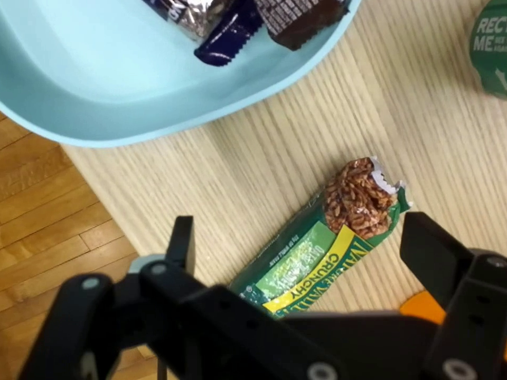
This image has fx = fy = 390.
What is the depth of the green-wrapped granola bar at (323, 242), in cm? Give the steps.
Real size ≈ 4.1 cm
Endpoints: (295, 214), (349, 268)
Size in pixels = sqrt((349 - 295)^2 + (268 - 214)^2) = 76 px
Distance = focal length * real size / size in pixels = 390 * 4.1 / 76 = 21.0 cm
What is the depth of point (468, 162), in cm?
21.1
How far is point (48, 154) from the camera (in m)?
1.076
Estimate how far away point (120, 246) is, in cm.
117.6
